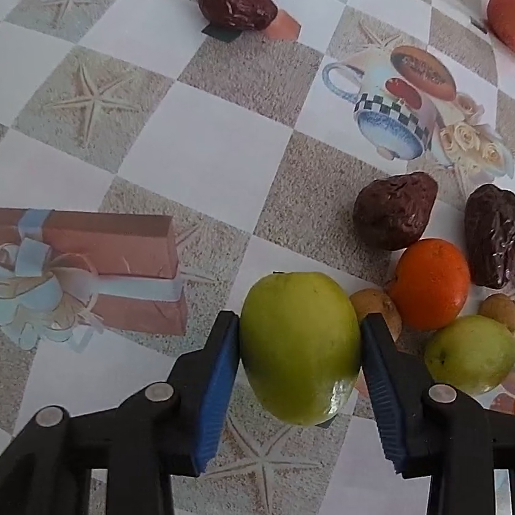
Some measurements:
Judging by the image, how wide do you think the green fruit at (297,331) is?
35mm
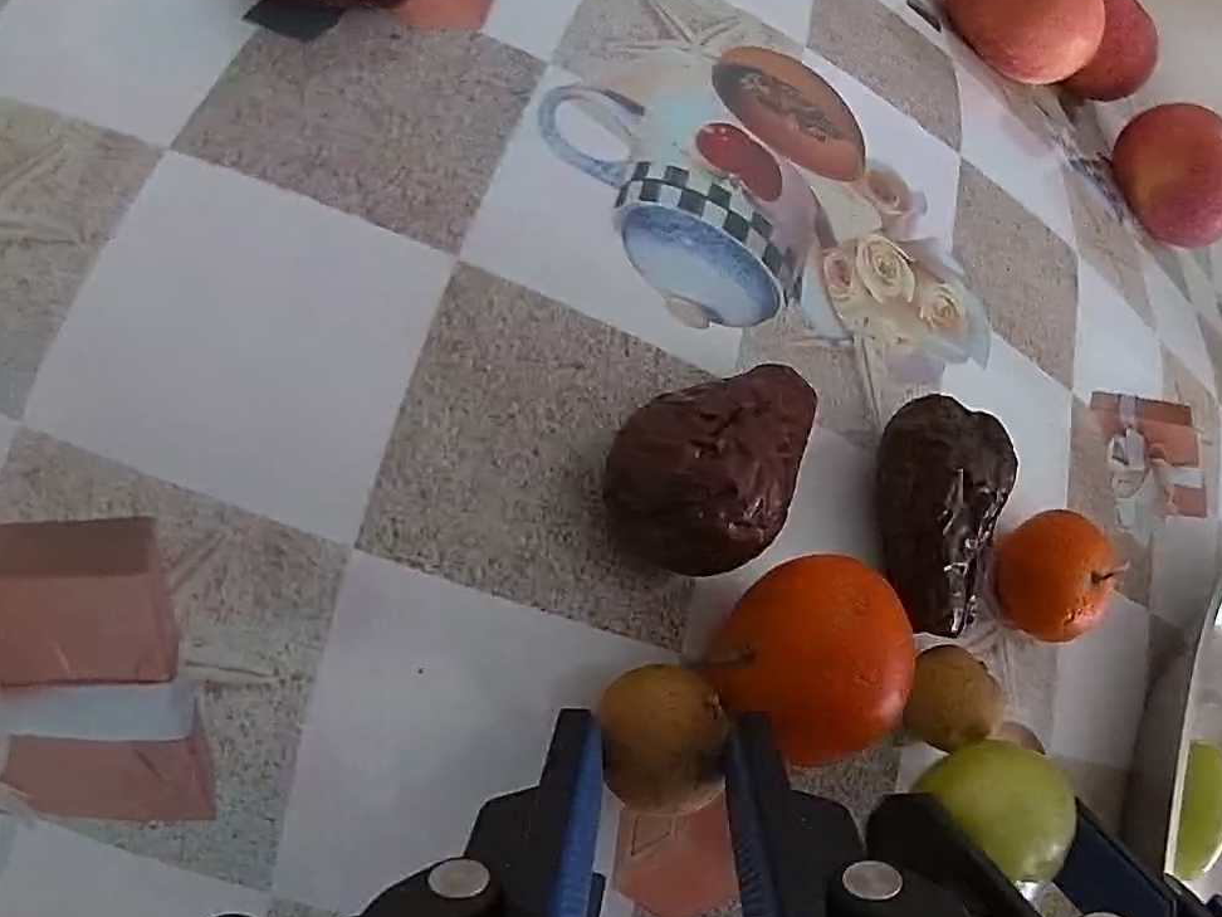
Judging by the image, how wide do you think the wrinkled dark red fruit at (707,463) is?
33mm
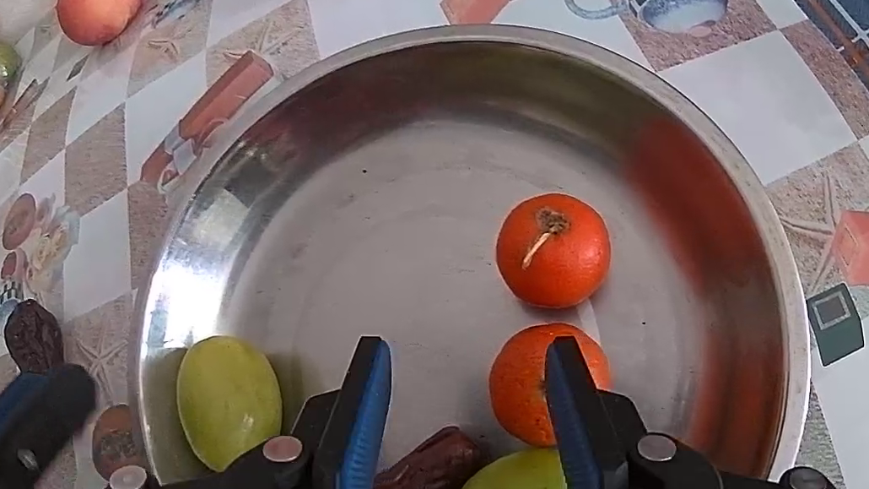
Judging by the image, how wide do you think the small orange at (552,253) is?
35mm
